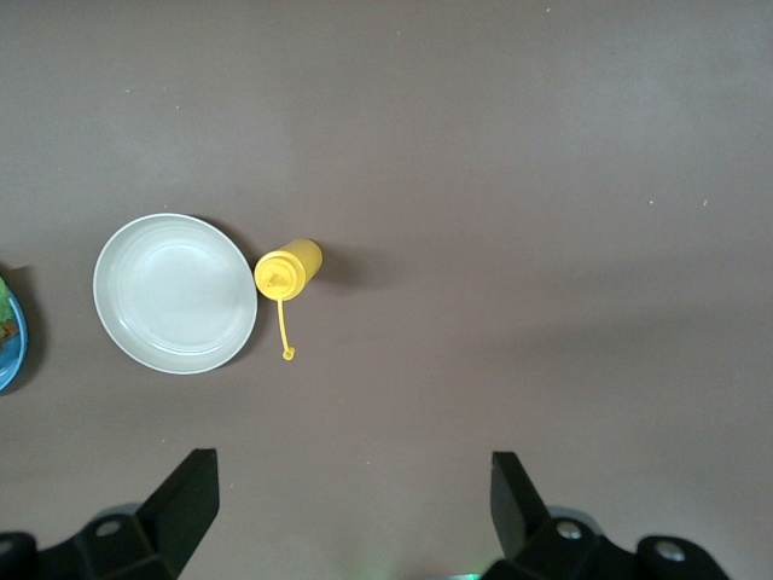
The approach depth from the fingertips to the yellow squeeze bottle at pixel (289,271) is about 26.3 cm.
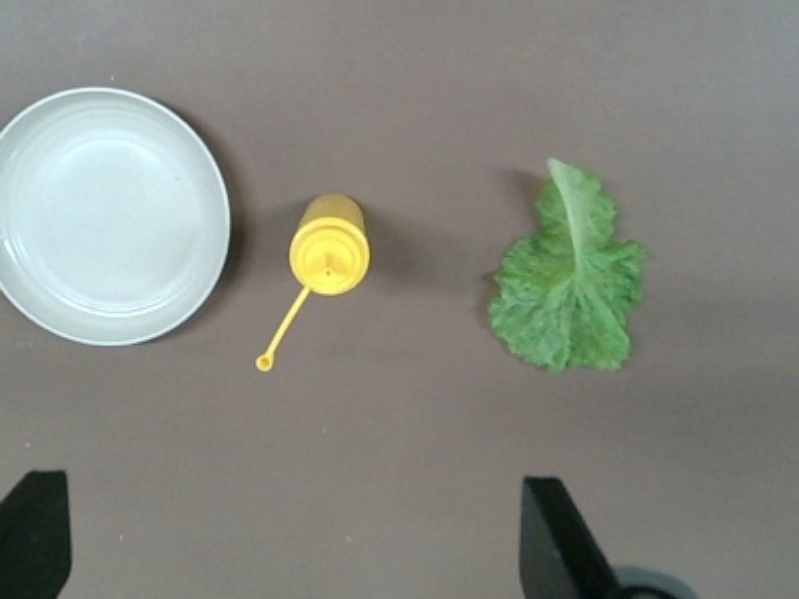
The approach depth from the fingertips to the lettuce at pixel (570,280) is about 41.0 cm.
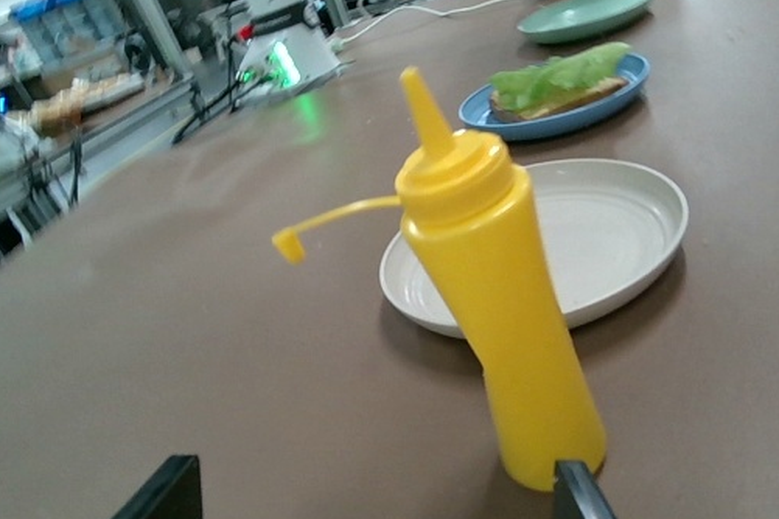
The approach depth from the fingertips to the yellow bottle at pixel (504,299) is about 3.7 cm.
